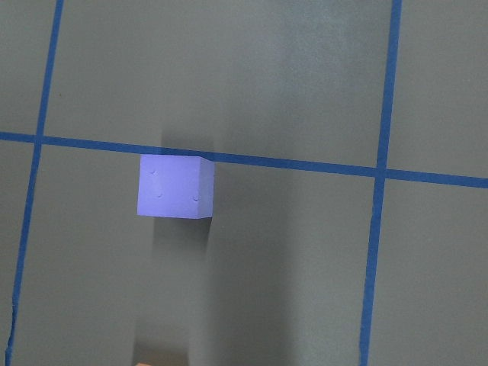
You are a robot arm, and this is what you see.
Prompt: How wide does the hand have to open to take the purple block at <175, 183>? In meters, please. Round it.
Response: 0.08 m

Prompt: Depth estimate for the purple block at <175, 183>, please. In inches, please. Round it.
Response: 13 in

